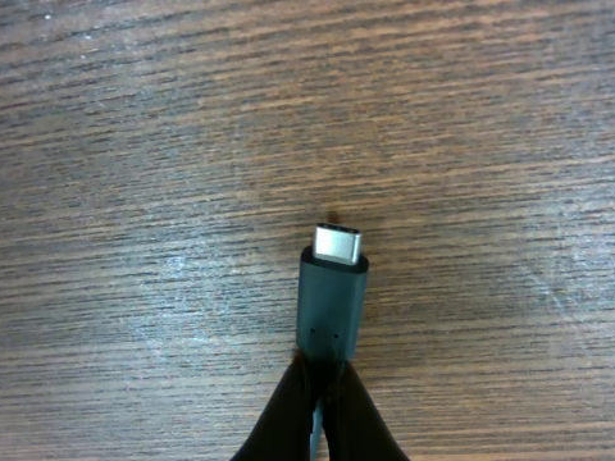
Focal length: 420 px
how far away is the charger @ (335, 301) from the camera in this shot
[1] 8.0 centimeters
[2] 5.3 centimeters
[1]
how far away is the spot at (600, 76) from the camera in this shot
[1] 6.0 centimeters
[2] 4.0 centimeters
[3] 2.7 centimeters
[1]
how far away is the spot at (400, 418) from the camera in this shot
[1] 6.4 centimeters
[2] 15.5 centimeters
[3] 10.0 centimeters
[3]
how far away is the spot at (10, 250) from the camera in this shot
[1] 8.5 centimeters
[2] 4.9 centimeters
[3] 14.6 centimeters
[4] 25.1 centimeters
[1]
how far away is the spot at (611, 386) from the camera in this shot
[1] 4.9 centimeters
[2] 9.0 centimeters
[2]
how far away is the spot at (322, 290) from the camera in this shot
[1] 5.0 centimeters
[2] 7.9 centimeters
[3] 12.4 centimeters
[2]
